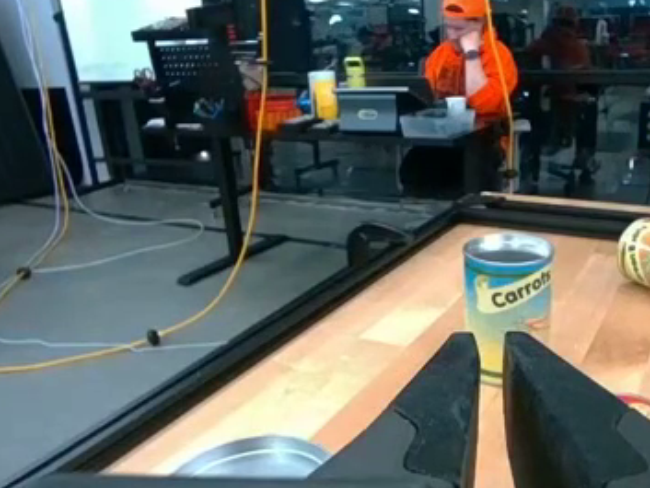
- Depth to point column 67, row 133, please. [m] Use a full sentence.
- The depth of point column 67, row 133 is 4.58 m.
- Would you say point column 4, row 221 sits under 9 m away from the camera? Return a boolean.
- True
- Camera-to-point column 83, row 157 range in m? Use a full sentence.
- Along the camera's viewing axis, point column 83, row 157 is 4.62 m out.
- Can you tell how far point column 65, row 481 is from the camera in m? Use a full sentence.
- Point column 65, row 481 appears at a camera distance of 0.04 m.
